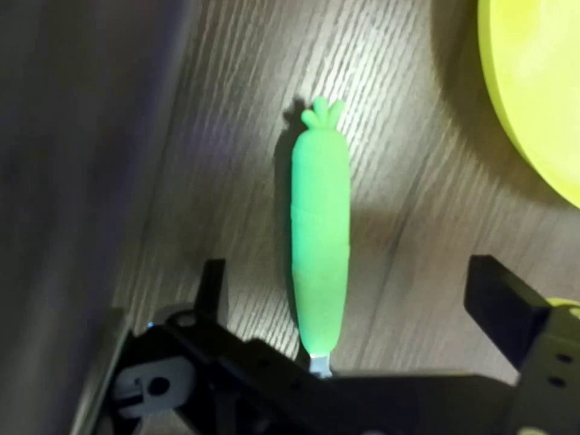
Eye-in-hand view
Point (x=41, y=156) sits 0.14 meters from the camera.
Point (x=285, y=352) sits 0.18 meters from the camera.
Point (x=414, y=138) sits 0.17 meters from the camera.
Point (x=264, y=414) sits 0.09 meters from the camera.
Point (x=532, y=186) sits 0.19 meters from the camera.
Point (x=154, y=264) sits 0.16 meters from the camera.
